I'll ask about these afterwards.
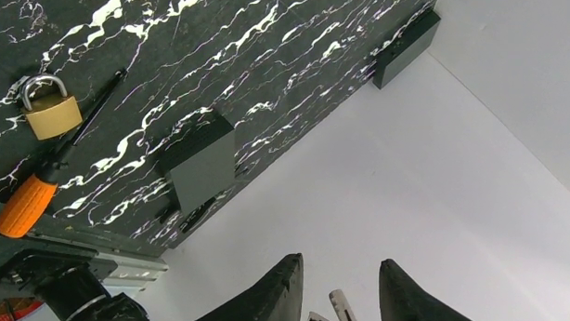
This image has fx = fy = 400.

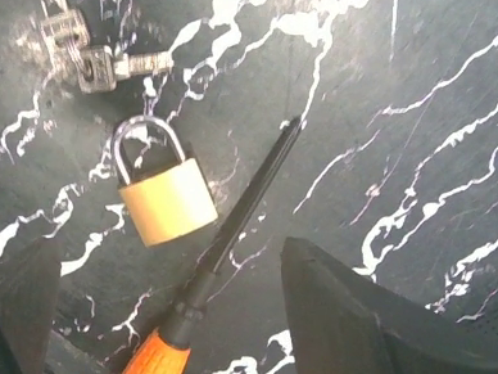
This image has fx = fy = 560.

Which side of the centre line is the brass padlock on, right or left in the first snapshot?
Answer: left
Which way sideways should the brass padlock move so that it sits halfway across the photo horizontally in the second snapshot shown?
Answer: right
